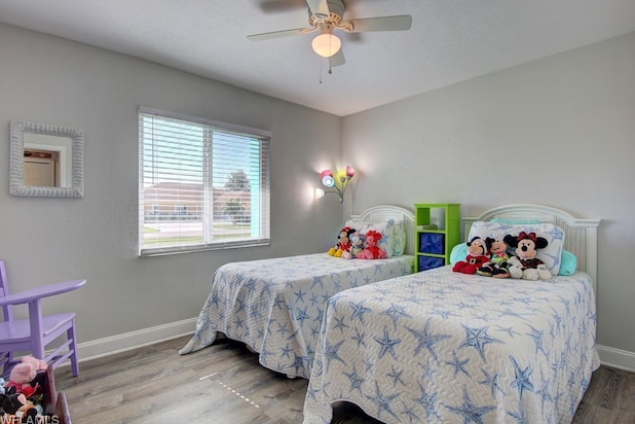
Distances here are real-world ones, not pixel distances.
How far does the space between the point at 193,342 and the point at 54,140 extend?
6.20 feet

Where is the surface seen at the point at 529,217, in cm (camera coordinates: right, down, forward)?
(184, 5, 293)

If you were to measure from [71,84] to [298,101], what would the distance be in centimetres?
224

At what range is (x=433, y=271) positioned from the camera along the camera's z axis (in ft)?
8.75

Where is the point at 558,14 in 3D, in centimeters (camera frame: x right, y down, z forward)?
(160, -130, 224)

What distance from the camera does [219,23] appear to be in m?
2.36

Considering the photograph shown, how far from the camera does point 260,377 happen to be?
2.39 m

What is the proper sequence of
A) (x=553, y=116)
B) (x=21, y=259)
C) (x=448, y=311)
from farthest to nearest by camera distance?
(x=553, y=116)
(x=21, y=259)
(x=448, y=311)

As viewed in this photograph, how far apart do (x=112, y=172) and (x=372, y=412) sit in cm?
262

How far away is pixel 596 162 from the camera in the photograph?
2639mm

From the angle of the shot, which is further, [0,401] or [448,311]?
[448,311]

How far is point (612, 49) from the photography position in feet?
8.43

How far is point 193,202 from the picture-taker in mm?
3303

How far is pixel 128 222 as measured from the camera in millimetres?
2882

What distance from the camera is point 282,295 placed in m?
2.40

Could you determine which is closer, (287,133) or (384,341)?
(384,341)

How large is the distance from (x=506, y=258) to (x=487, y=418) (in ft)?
5.00

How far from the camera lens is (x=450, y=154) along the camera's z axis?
3542 mm

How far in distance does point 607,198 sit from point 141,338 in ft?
13.0

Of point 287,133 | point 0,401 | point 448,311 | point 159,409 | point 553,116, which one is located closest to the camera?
point 0,401

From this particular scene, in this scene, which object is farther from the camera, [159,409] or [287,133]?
[287,133]

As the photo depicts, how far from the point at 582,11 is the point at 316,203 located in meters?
3.03

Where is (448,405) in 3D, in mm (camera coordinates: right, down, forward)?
(536, 793, 1379)
